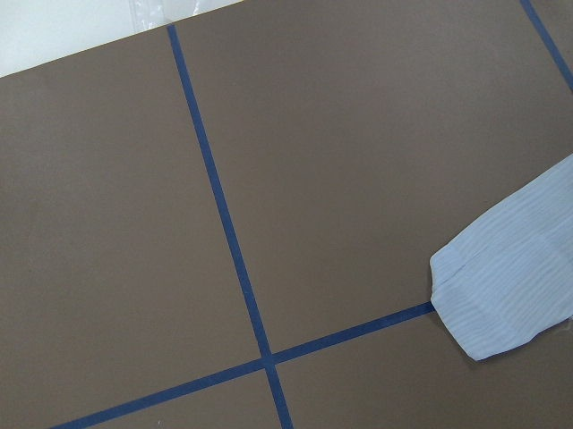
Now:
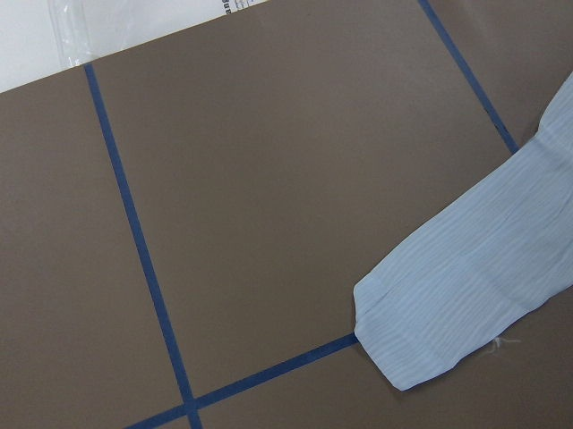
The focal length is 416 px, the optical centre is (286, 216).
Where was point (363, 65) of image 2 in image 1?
[446, 38]
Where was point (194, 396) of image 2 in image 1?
[272, 351]
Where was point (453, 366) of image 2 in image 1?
[529, 340]
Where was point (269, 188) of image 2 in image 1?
[349, 155]
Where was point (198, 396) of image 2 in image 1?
[276, 351]
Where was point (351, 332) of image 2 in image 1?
[427, 300]
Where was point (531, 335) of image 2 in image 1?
out of view
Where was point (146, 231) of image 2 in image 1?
[226, 190]
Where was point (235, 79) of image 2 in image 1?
[317, 45]
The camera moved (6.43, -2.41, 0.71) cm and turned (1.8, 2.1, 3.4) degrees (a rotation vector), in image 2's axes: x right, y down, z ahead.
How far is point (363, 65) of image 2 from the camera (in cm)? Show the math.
In image 1: (446, 38)
Lens distortion: small
With the camera's turn undone = (446, 38) rotated by (-1.8, -2.1, -3.4) degrees = (417, 47)
Shift in x = 417 - 363 = 54 px
Pixels from centre = 417 - 286 = 131 px
Depth = (focal length * move right - pixels from centre * move ahead) / shift = (416 * 6.43 - 131 * 0.71) / 54 = (2674.88 - 93.01) / 54 = 2581.87 / 54 = 47.8 cm
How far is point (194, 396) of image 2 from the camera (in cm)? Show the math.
In image 1: (272, 351)
Lens distortion: small
With the camera's turn undone = (272, 351) rotated by (-1.8, -2.1, -3.4) degrees = (265, 367)
Shift in x = 265 - 194 = 71 px
Pixels from centre = 265 - 286 = -21 px
Depth = (focal length * move right - pixels from centre * move ahead) / shift = (416 * 6.43 - (-21) * 0.71) / 71 = (2674.88 - (-14.91)) / 71 = 2689.79 / 71 = 37.9 cm
